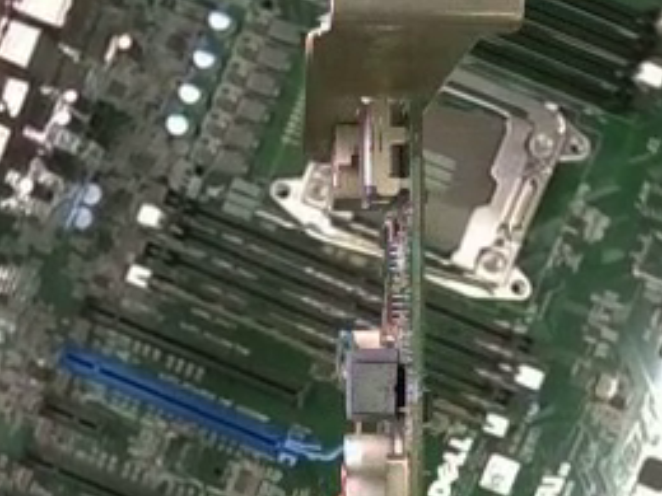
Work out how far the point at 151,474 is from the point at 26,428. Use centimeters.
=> 5.1 centimeters or so.
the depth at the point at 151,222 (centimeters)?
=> That's 36.3 centimeters.
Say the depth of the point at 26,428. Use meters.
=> Roughly 0.377 meters from the viewpoint.
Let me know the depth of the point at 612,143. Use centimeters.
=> Its depth is about 37.5 centimeters.
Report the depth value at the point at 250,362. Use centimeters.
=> Maybe 37.3 centimeters.
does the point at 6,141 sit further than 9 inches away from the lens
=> Yes
